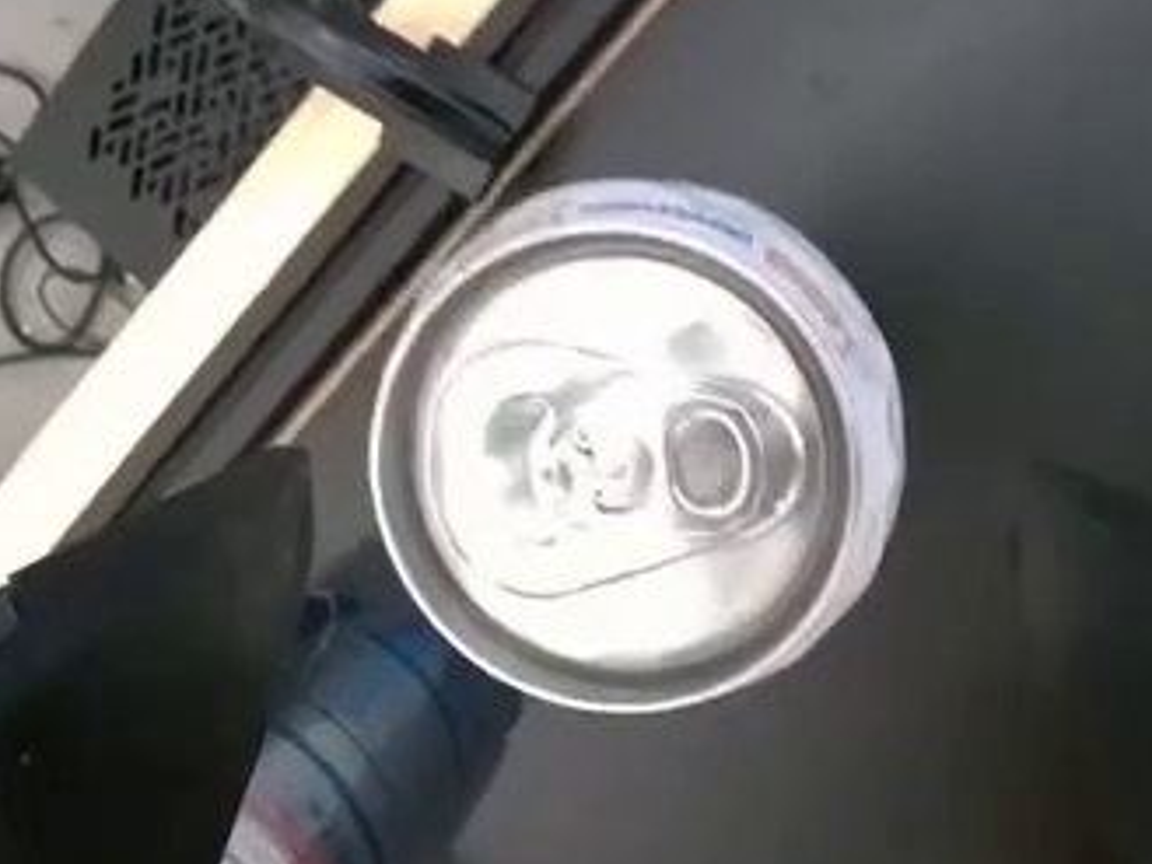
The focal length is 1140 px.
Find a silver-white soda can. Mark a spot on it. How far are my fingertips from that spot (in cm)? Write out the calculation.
Where the fingertips would meet: at (666, 513), depth ≈ 11.0 cm
Silver-white soda can: at (639, 456), depth ≈ 12.4 cm
Ahead = object depth - fingertip depth = 12.4 - 11.0 = 1.4 cm
Right of the fingertips ≈ -0.2 cm
Down from the fingertips ≈ -0.4 cm
Distance = √(ahead² + right² + down²) = √(1.4² + (-0.2)² + (-0.4)²) = 1.5 cm
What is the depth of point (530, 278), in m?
0.128
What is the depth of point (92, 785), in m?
0.067
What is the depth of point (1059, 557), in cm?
9.7
